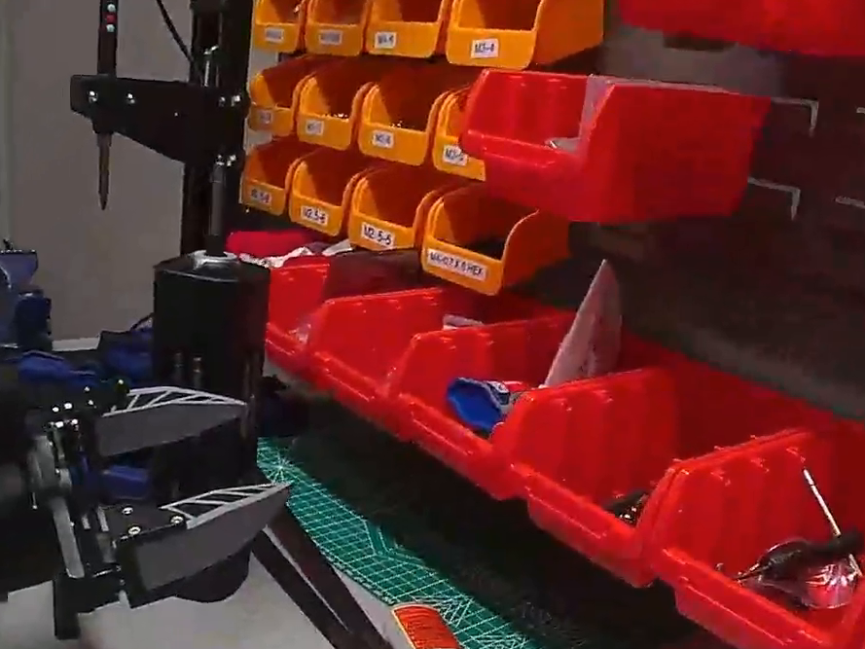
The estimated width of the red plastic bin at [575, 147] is 7.3 cm.
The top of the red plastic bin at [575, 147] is 30.7 cm above the table.
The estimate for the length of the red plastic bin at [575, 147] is 17.4 cm.
